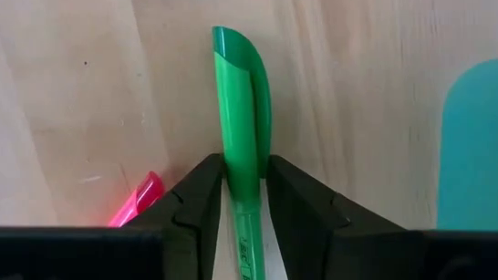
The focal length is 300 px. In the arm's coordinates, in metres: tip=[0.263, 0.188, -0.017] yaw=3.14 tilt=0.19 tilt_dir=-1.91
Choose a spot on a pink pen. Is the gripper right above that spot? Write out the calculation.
Pink pen: at (136, 202)
Going straight down, the gripper lands at: (248, 169)
Offset right in the image ≈ -0.039 m
Offset up in the image ≈ -0.006 m
Image right, in the arm's axes = (cos(yaw), sin(yaw)) = (cos(3.14), sin(3.14)) = (-1.000, 0.002)
Image up, in the arm's axes = (-sin(yaw), cos(yaw)) = (-0.002, -1.000)
Move = offset right × image right + offset up × image up = -0.039 × (-1.000, 0.002) + (-0.006) × (-0.002, -1.000) = (0.039, 0.006) m
New position = tip + move = (0.263, 0.188) + (0.039, 0.006) = (0.302, 0.194) m
Length of the move = √(0.039² + 0.006²) = 0.039 m
Lined up (within 0.02 m)? 0.039 ≥ 0.02, so no
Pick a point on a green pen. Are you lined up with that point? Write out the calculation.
Green pen: at (241, 108)
Going straight down, the gripper lands at: (248, 169)
Offset right in the image ≈ -0.004 m
Offset up in the image ≈ 0.025 m
Image right, in the arm's axes = (cos(yaw), sin(yaw)) = (cos(3.14), sin(3.14)) = (-1.000, 0.002)
Image up, in the arm's axes = (-sin(yaw), cos(yaw)) = (-0.002, -1.000)
Move = offset right × image right + offset up × image up = -0.004 × (-1.000, 0.002) + 0.025 × (-0.002, -1.000) = (0.004, -0.025) m
New position = tip + move = (0.263, 0.188) + (0.004, -0.025) = (0.267, 0.163) m
Length of the move = √(0.004² + (-0.025)²) = 0.025 m
Lined up (within 0.02 m)? 0.025 ≥ 0.02, so no
